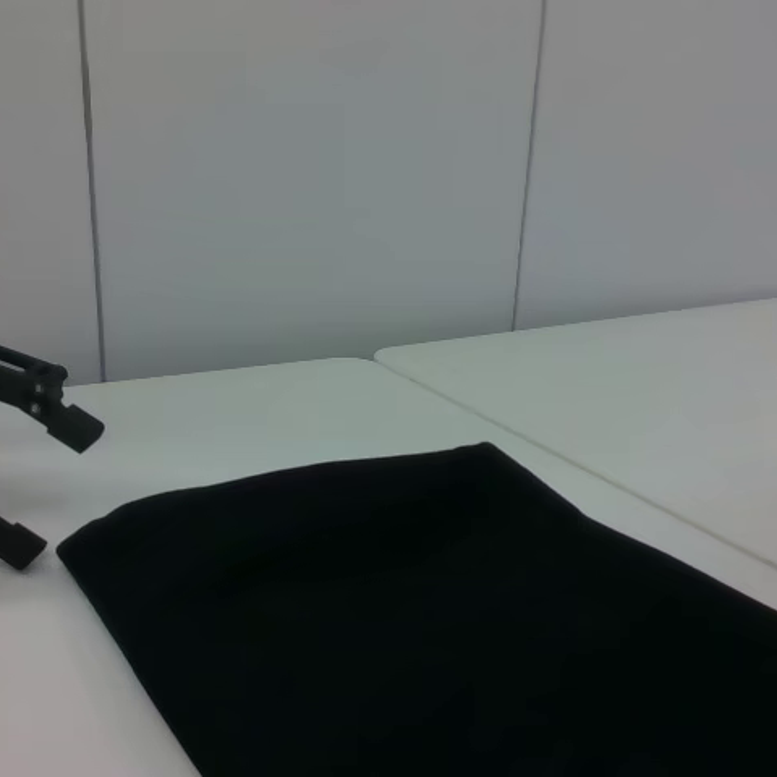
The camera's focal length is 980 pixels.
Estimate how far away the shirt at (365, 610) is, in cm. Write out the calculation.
Physical span ≈ 29.8 cm
Opposite edges: (96, 610), (772, 610)
Apparent span = 772 - 96 = 676 px
Depth = focal length · physical span / apparent span = 980 · 29.8 / 676 = 43.2 cm
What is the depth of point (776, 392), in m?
0.749
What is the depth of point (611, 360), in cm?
82.6
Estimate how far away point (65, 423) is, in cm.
45.8
